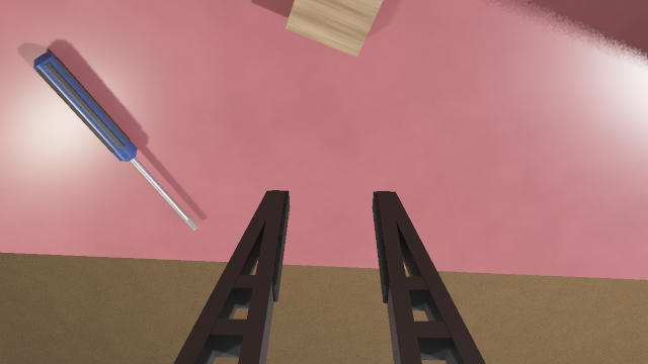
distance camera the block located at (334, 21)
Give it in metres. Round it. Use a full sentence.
The distance between the lens and the block located at (334, 21) is 0.23 m.
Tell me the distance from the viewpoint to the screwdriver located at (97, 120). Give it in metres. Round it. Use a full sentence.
In camera coordinates, the screwdriver located at (97, 120) has a depth of 0.27 m.
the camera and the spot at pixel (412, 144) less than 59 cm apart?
Yes.
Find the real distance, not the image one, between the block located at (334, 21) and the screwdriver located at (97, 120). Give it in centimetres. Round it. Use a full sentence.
Taking depth into account, the block located at (334, 21) and the screwdriver located at (97, 120) are 15 cm apart.
